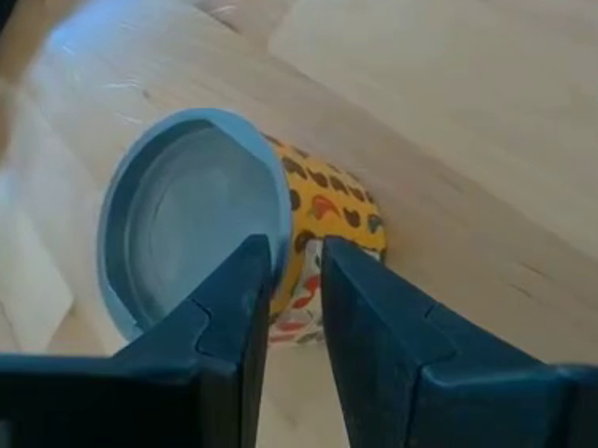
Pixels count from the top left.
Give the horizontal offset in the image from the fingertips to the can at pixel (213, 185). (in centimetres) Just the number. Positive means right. -1.8
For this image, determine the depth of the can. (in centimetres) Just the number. 13.4
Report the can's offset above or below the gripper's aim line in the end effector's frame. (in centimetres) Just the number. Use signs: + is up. 0.5
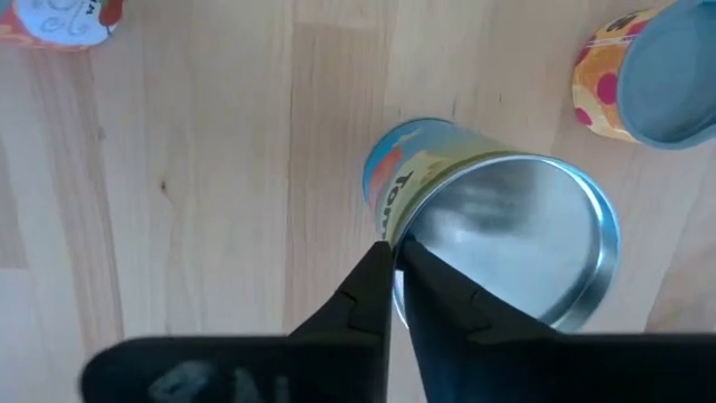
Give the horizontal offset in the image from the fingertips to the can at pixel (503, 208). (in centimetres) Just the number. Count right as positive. 3.7
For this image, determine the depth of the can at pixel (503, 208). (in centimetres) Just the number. 11.6
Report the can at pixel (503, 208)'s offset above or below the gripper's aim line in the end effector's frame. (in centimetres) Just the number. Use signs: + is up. 1.2
